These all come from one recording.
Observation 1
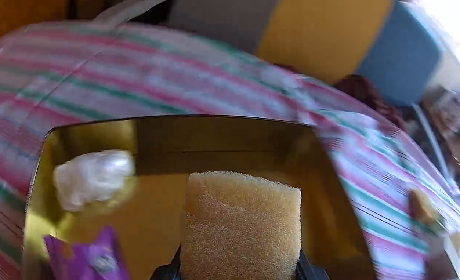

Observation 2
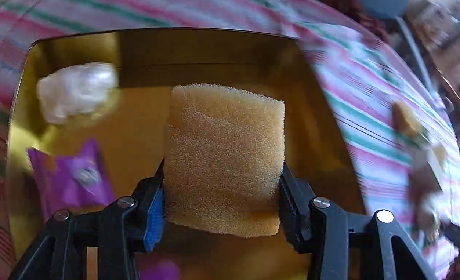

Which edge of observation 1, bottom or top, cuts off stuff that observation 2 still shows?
Bottom.
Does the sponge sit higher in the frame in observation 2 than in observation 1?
Yes.
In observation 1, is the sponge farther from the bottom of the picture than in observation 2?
No.
